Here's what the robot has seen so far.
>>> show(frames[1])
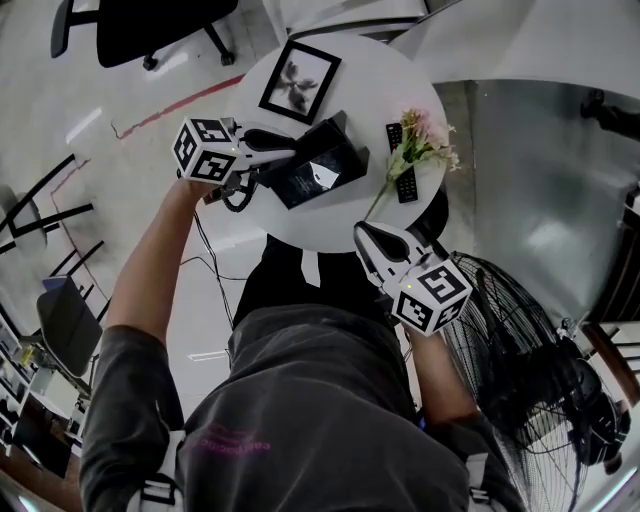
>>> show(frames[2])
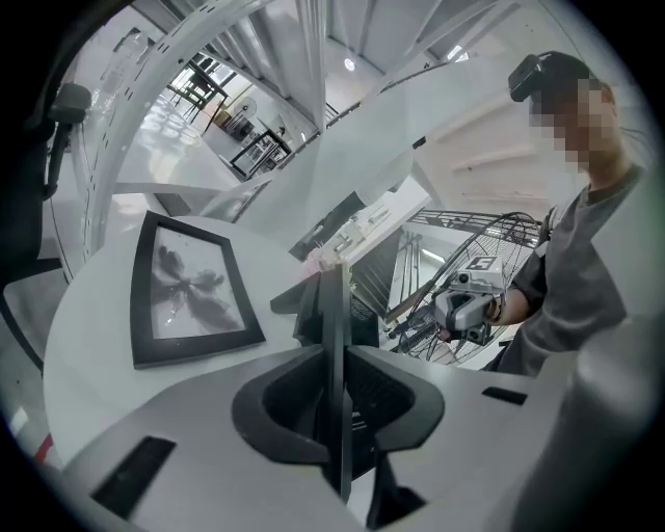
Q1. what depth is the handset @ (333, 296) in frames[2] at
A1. about 0.117 m

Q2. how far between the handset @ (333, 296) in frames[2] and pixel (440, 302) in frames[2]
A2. about 0.193 m

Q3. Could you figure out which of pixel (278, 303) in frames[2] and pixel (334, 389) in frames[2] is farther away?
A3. pixel (278, 303) in frames[2]

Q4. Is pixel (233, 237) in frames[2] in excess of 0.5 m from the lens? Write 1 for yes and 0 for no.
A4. 0

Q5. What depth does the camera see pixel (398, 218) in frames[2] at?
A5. about 2.309 m

